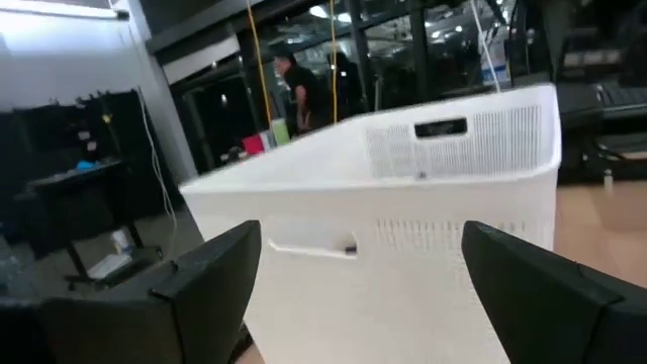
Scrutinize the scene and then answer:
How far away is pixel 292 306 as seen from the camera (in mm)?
278

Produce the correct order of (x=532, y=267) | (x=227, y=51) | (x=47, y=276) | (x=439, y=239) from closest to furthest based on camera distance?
(x=532, y=267)
(x=439, y=239)
(x=47, y=276)
(x=227, y=51)

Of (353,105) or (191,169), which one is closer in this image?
(353,105)

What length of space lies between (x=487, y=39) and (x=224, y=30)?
10.489ft

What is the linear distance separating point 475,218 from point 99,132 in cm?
411.7

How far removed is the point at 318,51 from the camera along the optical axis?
3526 millimetres

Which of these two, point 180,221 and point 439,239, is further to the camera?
point 180,221

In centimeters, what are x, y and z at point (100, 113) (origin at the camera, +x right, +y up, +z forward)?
(-240.5, 75.7, 344.7)

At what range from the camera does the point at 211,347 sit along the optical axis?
0.073 m

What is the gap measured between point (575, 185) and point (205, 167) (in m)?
4.279

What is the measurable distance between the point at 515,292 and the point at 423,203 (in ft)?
0.294

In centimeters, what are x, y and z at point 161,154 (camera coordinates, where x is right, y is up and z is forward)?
(-198.7, 36.9, 391.4)

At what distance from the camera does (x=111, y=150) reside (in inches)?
137.25

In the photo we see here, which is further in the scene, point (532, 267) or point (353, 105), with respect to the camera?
point (353, 105)

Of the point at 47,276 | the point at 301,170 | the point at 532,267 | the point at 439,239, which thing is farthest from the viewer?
the point at 47,276

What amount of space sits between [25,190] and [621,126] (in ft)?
12.852

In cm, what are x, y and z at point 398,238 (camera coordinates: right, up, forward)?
(4.1, -3.1, 18.8)

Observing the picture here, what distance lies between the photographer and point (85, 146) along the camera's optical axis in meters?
3.291

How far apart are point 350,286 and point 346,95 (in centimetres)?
341.7

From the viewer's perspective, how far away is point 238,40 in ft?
12.018

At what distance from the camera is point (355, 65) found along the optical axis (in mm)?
3380

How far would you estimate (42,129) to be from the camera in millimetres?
3030

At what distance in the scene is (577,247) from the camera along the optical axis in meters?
0.436
